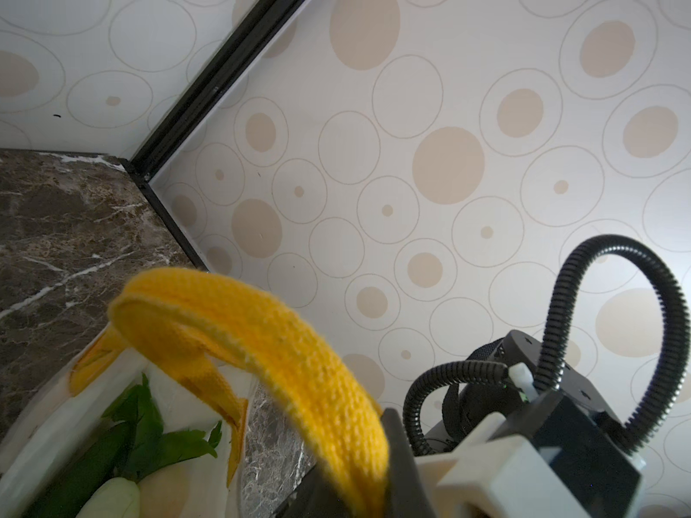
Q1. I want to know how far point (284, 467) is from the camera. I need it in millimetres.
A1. It's roughly 461 mm from the lens.

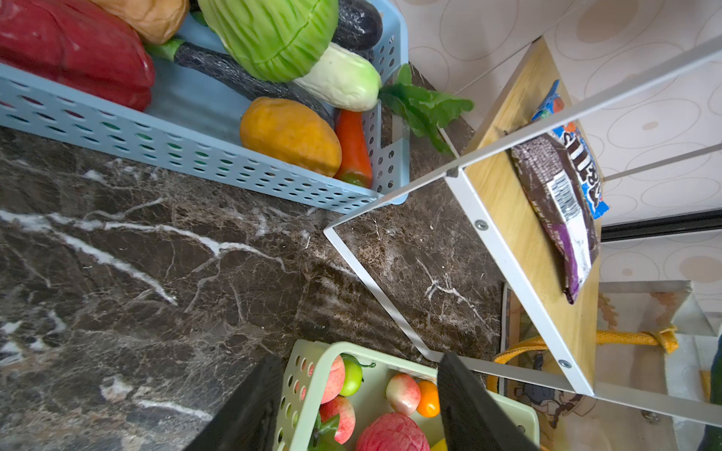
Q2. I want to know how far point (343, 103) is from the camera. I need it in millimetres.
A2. It's roughly 249 mm from the lens.

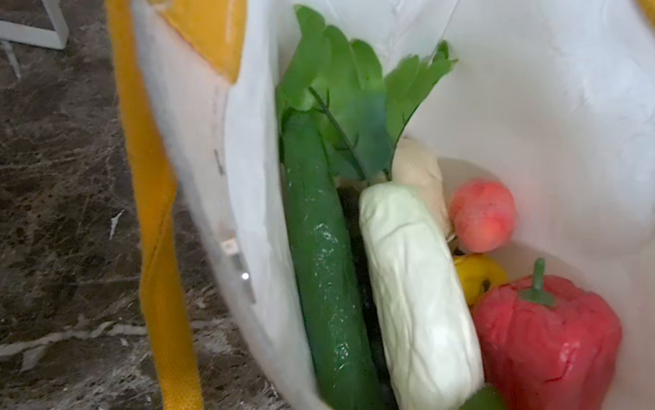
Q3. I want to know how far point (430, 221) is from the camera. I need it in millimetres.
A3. It's roughly 189 mm from the lens.

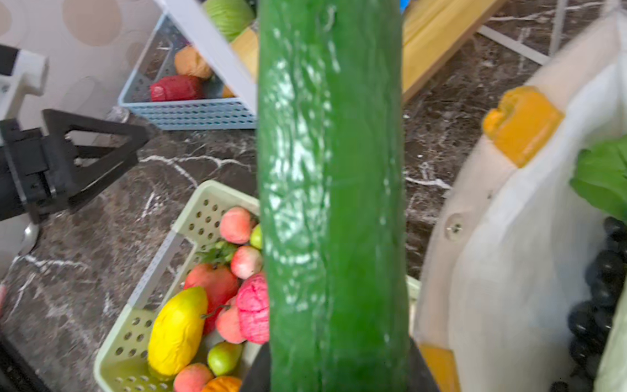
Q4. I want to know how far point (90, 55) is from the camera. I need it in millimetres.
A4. It's roughly 721 mm from the lens.

